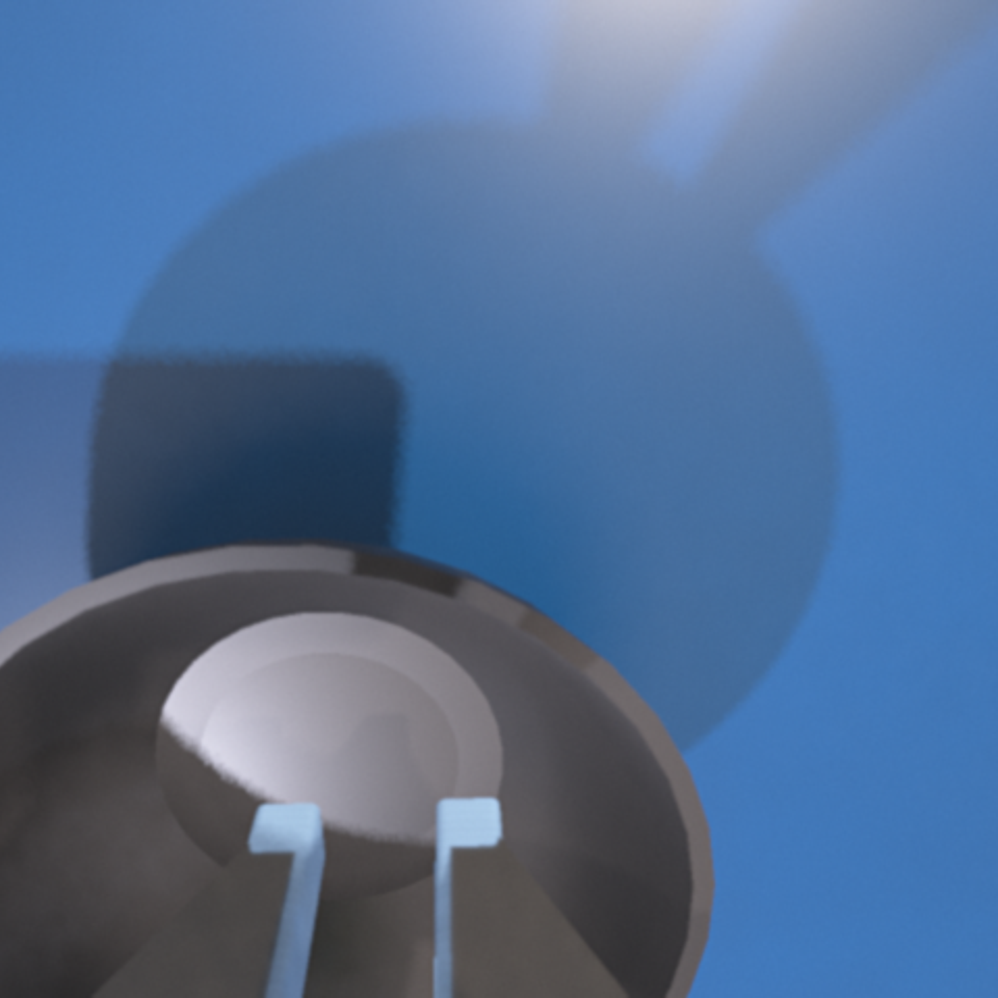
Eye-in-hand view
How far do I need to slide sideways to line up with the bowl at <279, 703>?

Left 2.0 centimetres

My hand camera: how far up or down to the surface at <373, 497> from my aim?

Up 2.3 centimetres

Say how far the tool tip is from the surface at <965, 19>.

13.2 centimetres

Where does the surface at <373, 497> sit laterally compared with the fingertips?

Left 0.4 centimetres

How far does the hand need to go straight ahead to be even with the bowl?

4.4 centimetres

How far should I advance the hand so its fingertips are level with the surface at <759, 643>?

4.9 centimetres

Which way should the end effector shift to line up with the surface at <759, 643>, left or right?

Right

